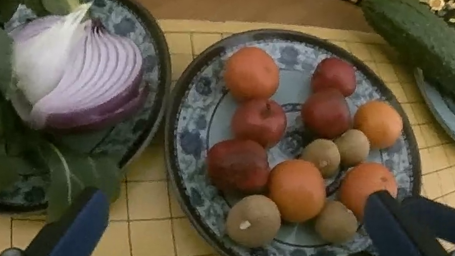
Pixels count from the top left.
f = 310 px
Starting at the camera, which would the arm touch after the longer straight move, the halved red onion or the cucumber?
the cucumber
Scrolling through this picture from its lower end, which of the brown fruit at column 252, row 220 or the halved red onion do you come across first?
the brown fruit
Suppose the halved red onion gets nudged to the right in the picture; would it end up more centred?
yes
If a visual-servo error is the cucumber's pixel position minus the brown fruit at column 252, row 220's, does the x part of that error point right or left?
right
If the brown fruit at column 252, row 220 were nudged slightly to the right in the image, would the gap between it and the halved red onion in the photo shrink?
no
If they were exactly equal in size, which would fill less of the frame: the brown fruit at column 252, row 220 or the cucumber?
the cucumber
